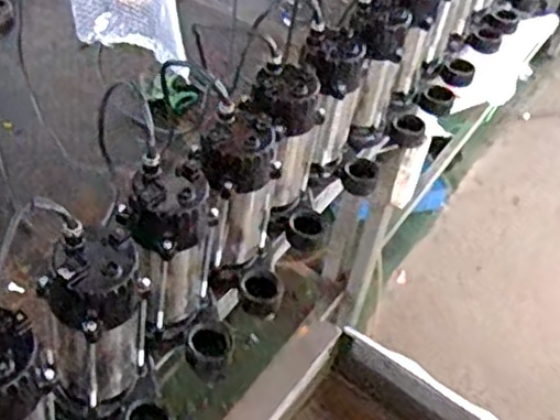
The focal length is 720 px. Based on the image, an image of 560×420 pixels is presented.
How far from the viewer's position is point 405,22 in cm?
110.5

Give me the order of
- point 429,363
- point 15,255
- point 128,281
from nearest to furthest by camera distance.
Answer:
1. point 128,281
2. point 15,255
3. point 429,363

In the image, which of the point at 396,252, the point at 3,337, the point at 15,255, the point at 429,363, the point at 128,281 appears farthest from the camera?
the point at 396,252

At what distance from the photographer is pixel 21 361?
607 mm

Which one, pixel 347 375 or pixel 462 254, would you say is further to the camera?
pixel 462 254

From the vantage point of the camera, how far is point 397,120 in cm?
124.8

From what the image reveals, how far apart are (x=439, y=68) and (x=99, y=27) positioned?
64.3cm

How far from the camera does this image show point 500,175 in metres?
2.447

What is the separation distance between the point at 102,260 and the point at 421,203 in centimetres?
164.8

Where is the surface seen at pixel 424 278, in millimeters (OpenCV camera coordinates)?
(387, 181, 2113)

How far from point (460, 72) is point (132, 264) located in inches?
34.58

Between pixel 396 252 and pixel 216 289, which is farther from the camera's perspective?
pixel 396 252

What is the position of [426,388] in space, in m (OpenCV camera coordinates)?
(0.176, 0.218, 0.967)

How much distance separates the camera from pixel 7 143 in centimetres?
111.3

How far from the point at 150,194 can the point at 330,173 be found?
1.400ft

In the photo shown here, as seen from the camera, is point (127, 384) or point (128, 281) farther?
point (127, 384)

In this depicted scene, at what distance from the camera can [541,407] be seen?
1885mm

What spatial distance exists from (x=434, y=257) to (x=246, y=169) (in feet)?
4.655

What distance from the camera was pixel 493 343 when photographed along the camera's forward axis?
79.66 inches

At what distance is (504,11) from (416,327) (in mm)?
851

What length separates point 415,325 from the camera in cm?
201.2

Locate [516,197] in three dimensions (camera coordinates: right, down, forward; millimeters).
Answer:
(725, -48, 2402)

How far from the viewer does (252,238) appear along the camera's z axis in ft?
3.137
